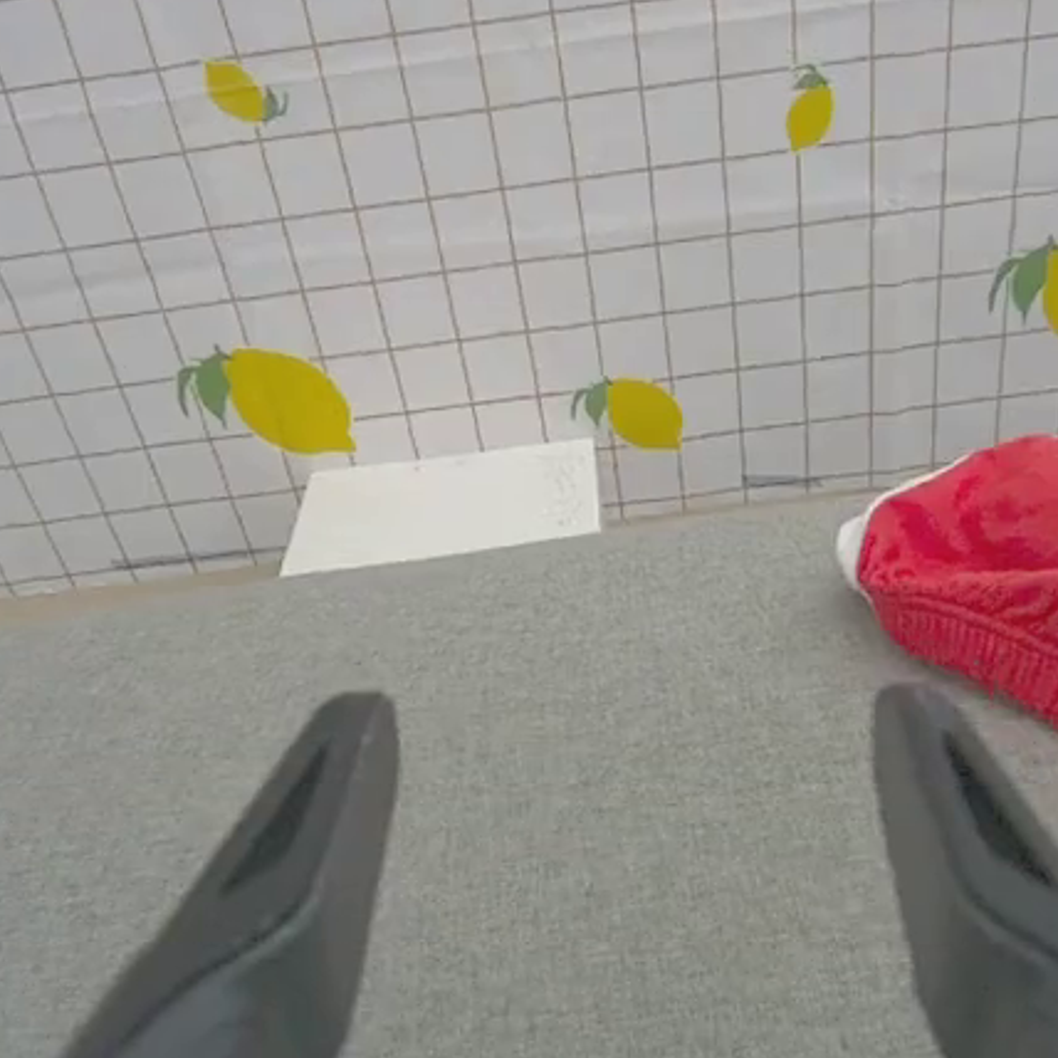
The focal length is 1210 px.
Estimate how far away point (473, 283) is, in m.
0.823
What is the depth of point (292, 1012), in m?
0.079
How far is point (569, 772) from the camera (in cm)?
29.8
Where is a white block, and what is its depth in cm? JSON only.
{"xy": [453, 505], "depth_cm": 84.7}
